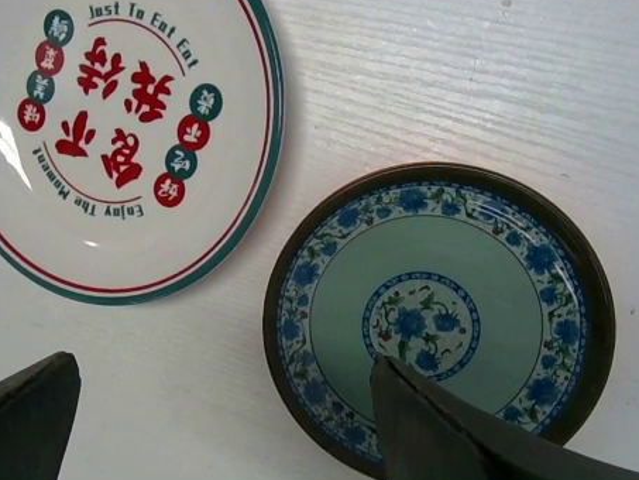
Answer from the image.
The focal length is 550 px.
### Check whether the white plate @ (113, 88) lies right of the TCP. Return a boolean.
false

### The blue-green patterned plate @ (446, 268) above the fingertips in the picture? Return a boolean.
true

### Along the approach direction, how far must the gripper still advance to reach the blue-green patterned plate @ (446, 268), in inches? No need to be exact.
4 in

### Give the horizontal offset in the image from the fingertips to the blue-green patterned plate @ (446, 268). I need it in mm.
96 mm to the right

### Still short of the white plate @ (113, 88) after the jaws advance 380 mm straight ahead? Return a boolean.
false

